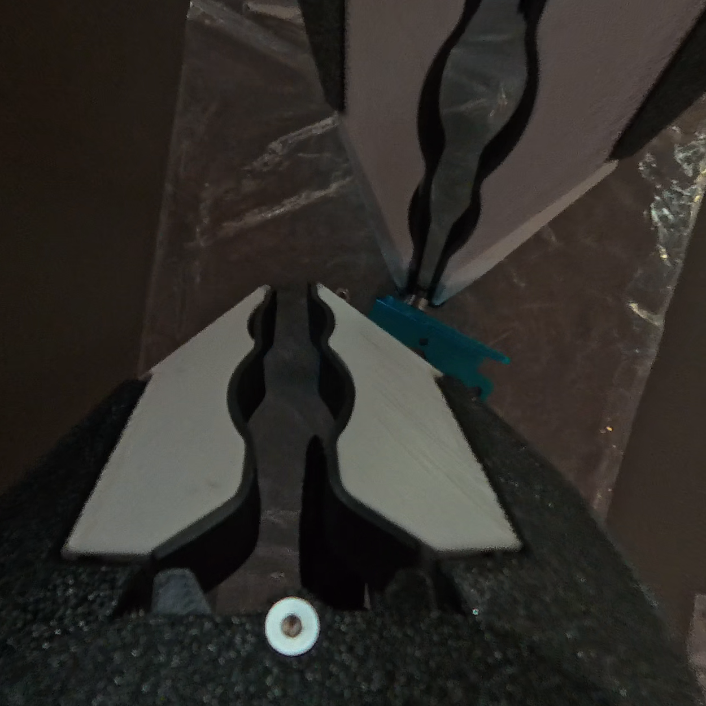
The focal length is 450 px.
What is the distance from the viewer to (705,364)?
0.17m

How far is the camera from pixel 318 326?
0.411 feet

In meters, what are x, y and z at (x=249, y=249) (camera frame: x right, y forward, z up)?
(-0.039, 0.158, 0.037)

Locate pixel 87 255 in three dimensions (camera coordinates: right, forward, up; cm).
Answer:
(-10.0, 15.6, 3.6)

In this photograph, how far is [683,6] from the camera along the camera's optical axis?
0.264 feet

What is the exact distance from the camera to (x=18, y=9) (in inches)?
5.61

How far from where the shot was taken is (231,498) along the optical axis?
6.9 cm

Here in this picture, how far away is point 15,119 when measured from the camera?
5.81 inches

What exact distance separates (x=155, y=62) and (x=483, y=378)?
6.19 inches

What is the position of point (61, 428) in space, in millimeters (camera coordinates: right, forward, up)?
(-114, 164, -29)

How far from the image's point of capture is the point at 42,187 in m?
0.15

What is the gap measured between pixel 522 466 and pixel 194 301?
123 mm

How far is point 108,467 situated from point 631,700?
0.07 m

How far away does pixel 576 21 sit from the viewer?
8.5cm

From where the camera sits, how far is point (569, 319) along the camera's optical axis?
0.17m
